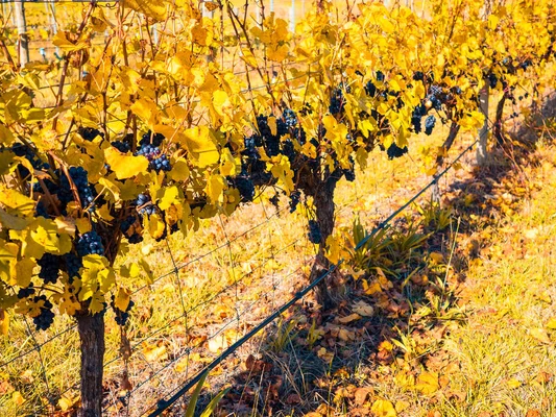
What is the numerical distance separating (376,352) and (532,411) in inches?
31.0

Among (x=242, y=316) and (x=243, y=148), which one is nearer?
(x=243, y=148)

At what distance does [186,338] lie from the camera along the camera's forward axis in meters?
2.78

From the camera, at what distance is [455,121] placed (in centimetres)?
367

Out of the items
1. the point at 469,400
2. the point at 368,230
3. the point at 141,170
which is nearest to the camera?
the point at 141,170

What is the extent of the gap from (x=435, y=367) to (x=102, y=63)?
7.07ft

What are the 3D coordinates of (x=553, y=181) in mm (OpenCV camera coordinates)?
(2507, -242, 4483)

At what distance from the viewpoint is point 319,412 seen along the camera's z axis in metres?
2.31

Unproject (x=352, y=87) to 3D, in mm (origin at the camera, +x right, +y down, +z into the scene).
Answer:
(357, -585, 2383)

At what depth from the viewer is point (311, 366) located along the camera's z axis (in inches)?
102

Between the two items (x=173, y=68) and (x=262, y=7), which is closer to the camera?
(x=173, y=68)

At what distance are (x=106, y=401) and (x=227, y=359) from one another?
63cm

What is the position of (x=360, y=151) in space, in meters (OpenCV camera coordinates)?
(0.39, -0.27, 2.34)

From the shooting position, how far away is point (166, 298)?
316 cm

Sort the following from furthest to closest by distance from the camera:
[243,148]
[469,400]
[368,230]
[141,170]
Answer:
1. [368,230]
2. [469,400]
3. [243,148]
4. [141,170]

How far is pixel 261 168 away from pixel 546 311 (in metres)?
1.95

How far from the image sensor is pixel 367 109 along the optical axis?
2.17 meters

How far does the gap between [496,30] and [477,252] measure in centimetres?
203

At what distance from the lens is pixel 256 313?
2.99 m

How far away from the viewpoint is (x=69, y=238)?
1.24 meters

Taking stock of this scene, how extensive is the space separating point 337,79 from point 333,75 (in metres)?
0.20

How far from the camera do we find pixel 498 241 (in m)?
3.66

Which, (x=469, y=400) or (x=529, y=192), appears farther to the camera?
(x=529, y=192)
